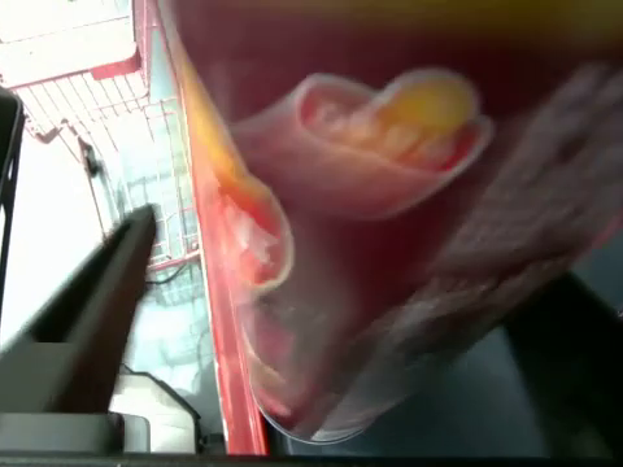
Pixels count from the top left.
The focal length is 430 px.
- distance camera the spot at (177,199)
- 131.9 centimetres
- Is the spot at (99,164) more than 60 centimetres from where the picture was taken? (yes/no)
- yes
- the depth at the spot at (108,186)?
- 132.3 centimetres
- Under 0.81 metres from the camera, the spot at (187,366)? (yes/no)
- no
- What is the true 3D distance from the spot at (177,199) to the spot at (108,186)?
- 23.4 centimetres
